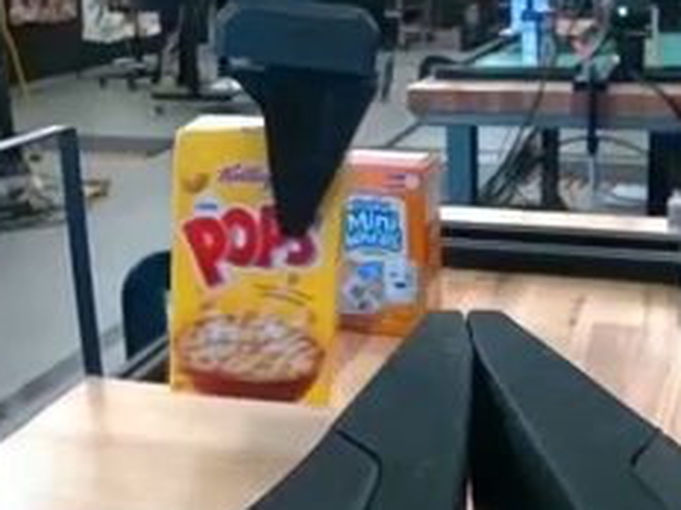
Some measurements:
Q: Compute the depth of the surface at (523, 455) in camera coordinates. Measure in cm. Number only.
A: 8
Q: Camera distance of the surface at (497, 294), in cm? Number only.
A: 74
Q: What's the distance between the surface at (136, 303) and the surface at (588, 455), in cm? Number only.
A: 66
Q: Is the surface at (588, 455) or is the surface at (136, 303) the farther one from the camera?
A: surface at (136, 303)
